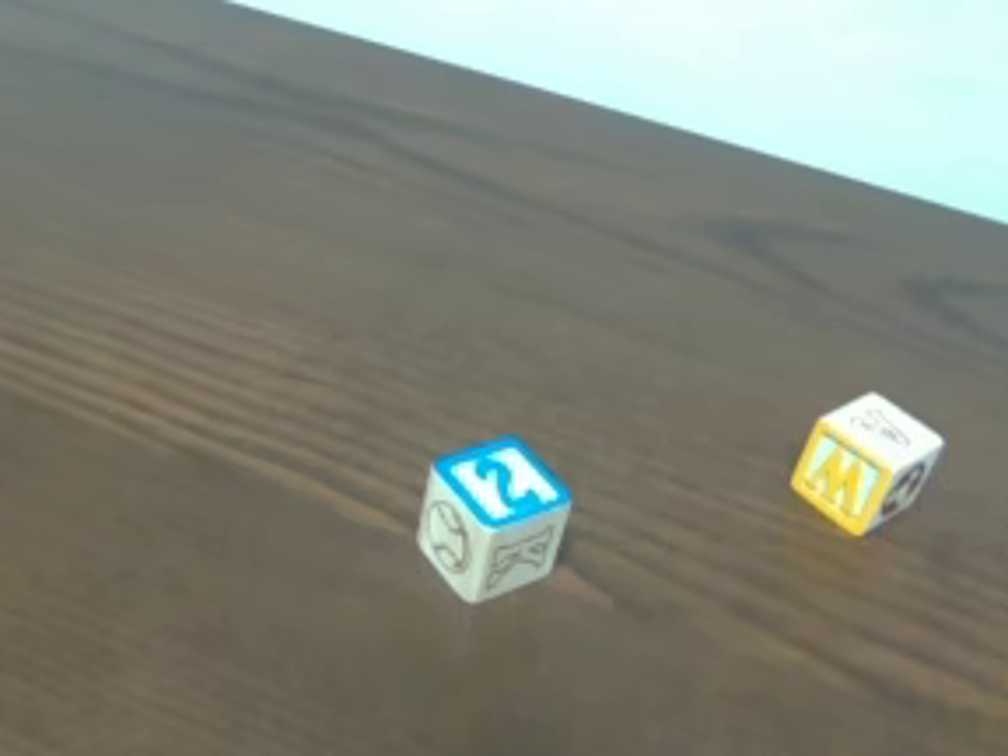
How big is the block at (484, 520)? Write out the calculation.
True size ~ 4.5 cm
Edge pixels: (420, 542), (569, 492)
Apparent size = sqrt((569 - 420)**2 + (542 - 492)**2) = 157 px
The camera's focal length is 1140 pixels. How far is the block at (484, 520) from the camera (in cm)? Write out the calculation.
Distance from the camera = focal length * true size / apparent size = 1140 * 4.5 / 157 = 32.7 cm
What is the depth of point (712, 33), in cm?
58.2
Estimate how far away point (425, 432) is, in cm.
37.0
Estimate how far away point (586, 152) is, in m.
0.547
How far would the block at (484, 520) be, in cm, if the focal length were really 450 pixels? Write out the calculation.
Distance from the camera = focal length * true size / apparent size = 450 * 4.5 / 157 = 12.9 cm
